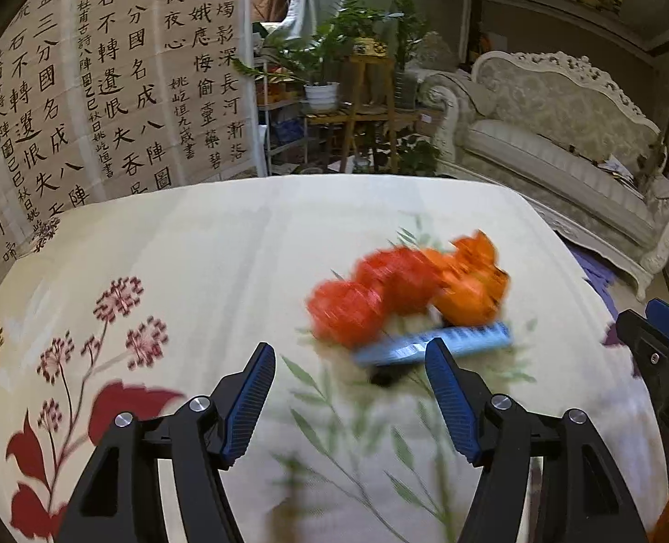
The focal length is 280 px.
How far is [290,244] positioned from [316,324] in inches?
3.84

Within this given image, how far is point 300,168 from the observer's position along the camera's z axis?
1.426 metres

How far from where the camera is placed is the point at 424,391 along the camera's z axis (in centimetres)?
14.5

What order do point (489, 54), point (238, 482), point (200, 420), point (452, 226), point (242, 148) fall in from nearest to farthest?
1. point (200, 420)
2. point (238, 482)
3. point (452, 226)
4. point (242, 148)
5. point (489, 54)

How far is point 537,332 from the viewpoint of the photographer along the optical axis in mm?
167

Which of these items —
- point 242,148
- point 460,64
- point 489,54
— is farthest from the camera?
point 460,64

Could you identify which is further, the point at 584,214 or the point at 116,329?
the point at 584,214

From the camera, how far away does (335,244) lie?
0.239 m

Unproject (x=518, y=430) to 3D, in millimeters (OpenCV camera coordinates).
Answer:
(50, 43, 56)

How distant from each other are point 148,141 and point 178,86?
0.203 m

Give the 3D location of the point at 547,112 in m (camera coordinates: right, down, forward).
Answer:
(1.435, -1.108, 1.284)

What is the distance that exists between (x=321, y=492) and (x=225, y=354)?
0.099m

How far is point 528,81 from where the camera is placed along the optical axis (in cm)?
129.6

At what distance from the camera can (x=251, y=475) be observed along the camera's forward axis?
4.36 inches

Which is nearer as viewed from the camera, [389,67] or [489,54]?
[389,67]

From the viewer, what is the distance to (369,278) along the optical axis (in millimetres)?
160

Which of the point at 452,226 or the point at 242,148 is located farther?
the point at 242,148

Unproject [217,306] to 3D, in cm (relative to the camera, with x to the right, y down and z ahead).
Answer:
(-8.4, 2.5, 19.0)

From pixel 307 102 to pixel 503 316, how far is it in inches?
48.10

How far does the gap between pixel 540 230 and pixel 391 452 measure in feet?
0.936

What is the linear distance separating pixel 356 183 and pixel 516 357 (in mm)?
248

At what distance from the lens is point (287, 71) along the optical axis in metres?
1.144

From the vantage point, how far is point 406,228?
25.6 centimetres
